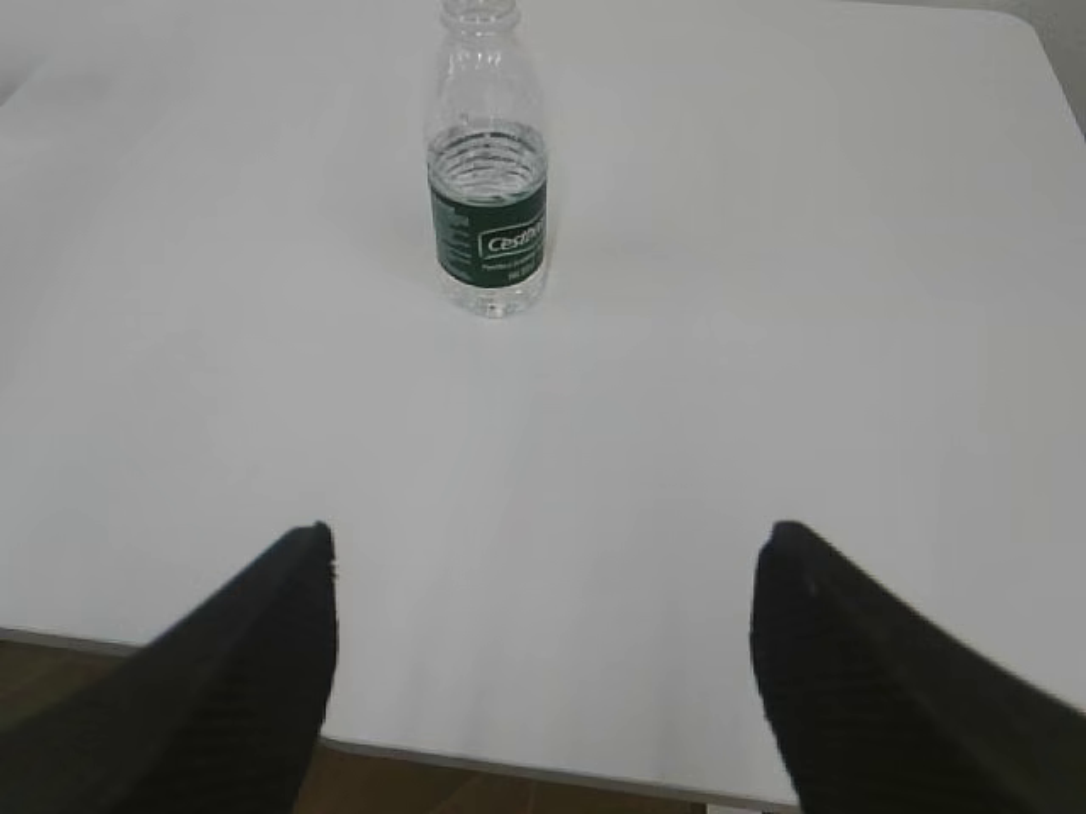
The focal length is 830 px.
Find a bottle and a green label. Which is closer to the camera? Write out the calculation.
Bottle: at (484, 122), depth ≈ 37.3 cm
Green label: at (487, 245), depth ≈ 41.1 cm
Depths: 37.3 < 41.1
Closer to the camera: bottle
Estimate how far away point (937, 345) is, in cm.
44.3
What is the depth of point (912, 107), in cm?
57.7
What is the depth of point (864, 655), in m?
0.085
